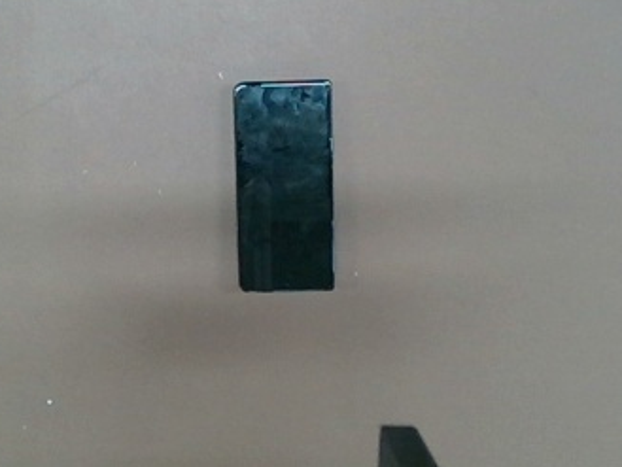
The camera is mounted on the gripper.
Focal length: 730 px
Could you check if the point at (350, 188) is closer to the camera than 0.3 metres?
no
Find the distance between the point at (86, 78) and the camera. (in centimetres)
Estimated at 51.5 centimetres.
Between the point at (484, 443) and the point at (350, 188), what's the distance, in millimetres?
It's about 230 millimetres.
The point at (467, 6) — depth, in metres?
Estimated at 0.541 metres.
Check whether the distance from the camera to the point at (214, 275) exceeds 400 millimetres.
yes
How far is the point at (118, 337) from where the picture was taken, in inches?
Looks like 21.8 inches.
